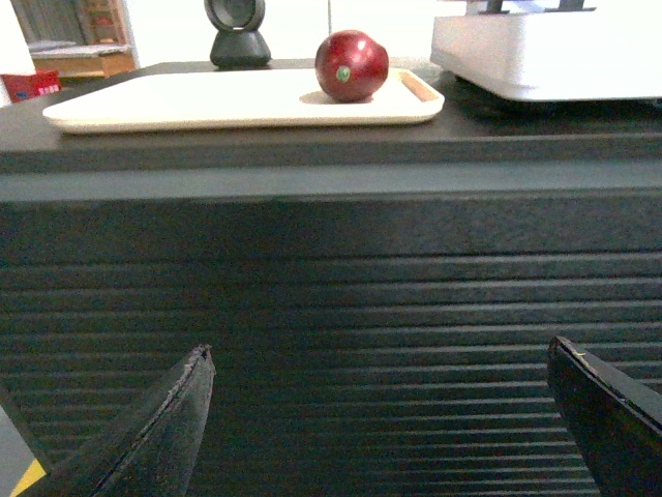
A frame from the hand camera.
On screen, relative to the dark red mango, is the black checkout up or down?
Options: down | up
down
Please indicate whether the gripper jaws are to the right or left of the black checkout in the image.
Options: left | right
right
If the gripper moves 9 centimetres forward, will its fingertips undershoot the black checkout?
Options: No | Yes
Yes
